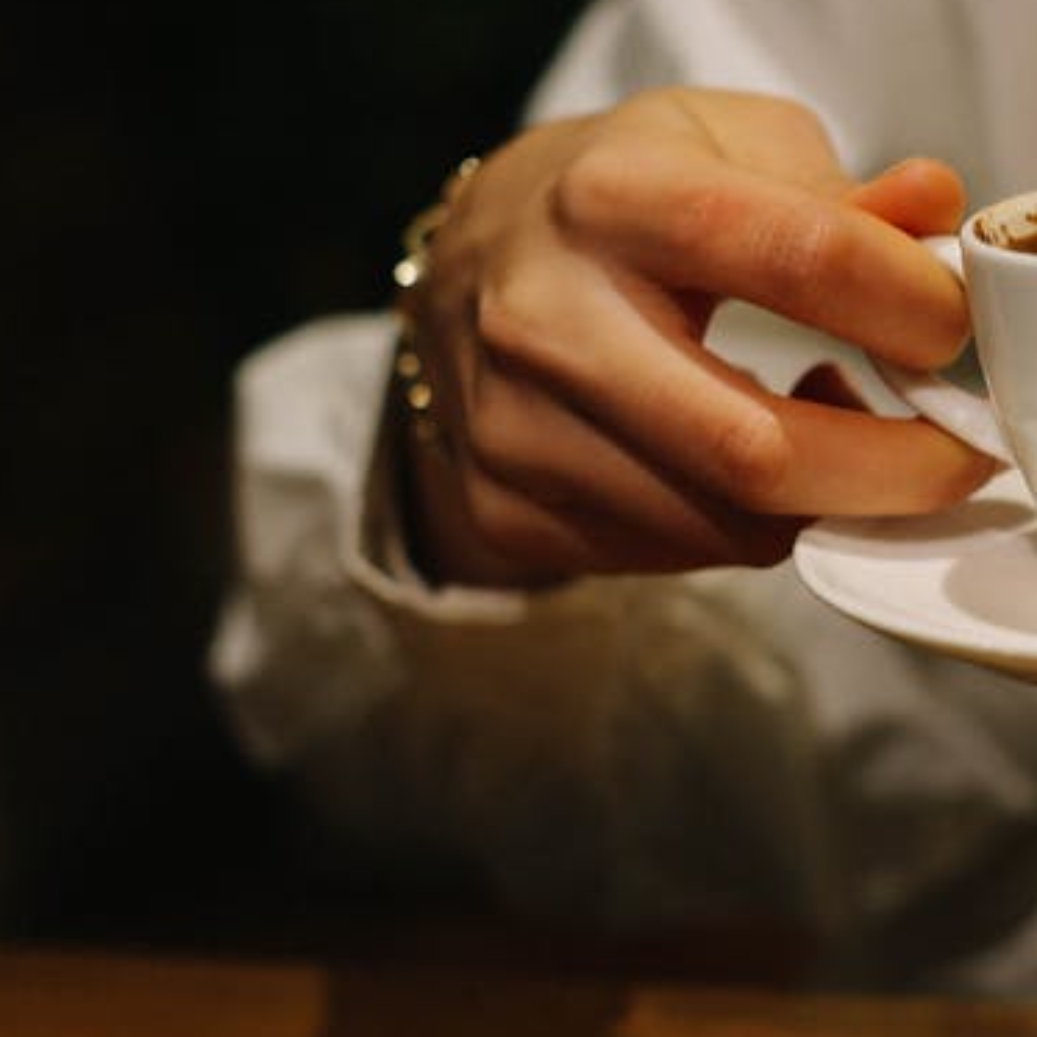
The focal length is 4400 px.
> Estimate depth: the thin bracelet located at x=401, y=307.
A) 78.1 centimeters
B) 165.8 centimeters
A) 78.1 centimeters
